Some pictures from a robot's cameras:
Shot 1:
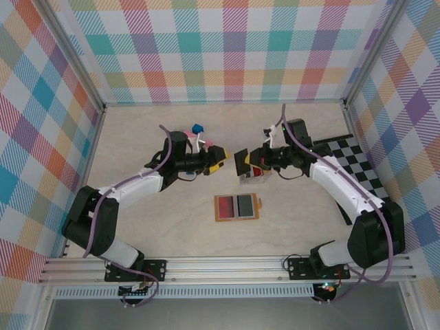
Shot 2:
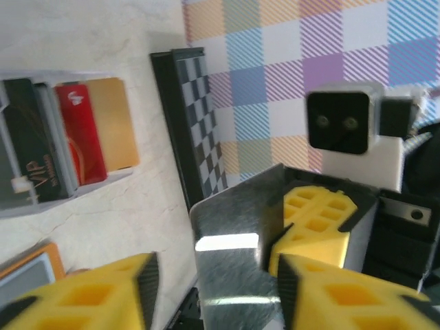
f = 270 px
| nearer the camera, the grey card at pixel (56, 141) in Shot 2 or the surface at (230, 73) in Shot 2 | The grey card at pixel (56, 141) in Shot 2 |
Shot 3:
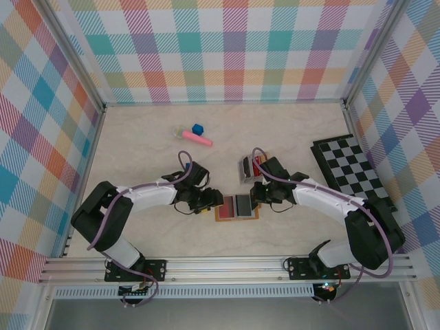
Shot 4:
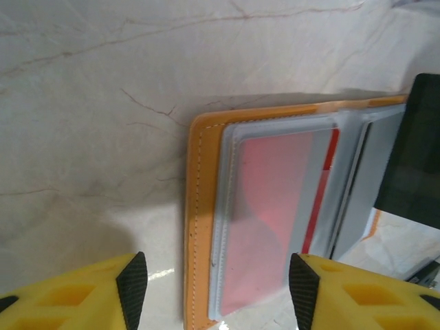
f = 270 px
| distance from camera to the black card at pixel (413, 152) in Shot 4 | 155mm |
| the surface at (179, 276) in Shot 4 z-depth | 114mm |
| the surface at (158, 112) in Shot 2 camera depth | 473mm |
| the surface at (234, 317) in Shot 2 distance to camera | 115mm |
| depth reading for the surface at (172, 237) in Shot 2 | 498mm |
